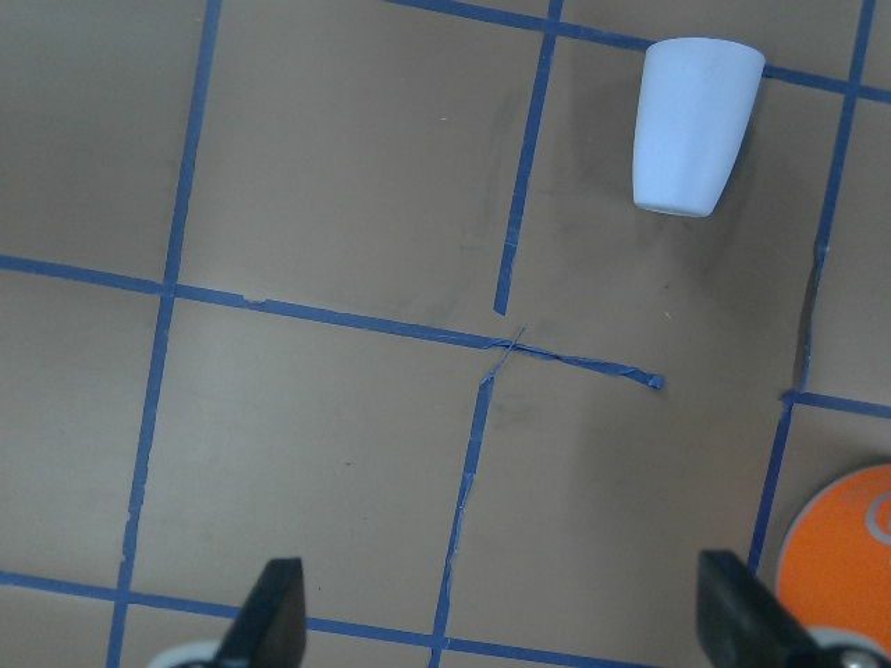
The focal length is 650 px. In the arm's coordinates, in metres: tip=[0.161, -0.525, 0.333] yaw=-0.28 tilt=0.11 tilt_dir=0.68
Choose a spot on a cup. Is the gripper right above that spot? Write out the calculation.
Cup: pixel (700, 82)
Where the gripper would land: (441, 404)
Error right in the picture ≈ 0.172 m
Error up in the picture ≈ 0.216 m
Picture right, in the arm's axes = (cos(yaw), sin(yaw)) = (cos(-0.28), sin(-0.28)) = (0.961, -0.276)
Picture up, in the arm's axes = (-sin(yaw), cos(yaw)) = (0.276, 0.961)
Move = error right · picture right + error up · picture up = 0.172 · (0.961, -0.276) + 0.216 · (0.276, 0.961) = (0.225, 0.160) m
Goal = tip + move = (0.161, -0.525) + (0.225, 0.160) = (0.386, -0.365) m
Length of the move = √(0.225² + 0.160²) = 0.276 m
Lined up (within 0.02 m)? 0.276 ≥ 0.02, so no
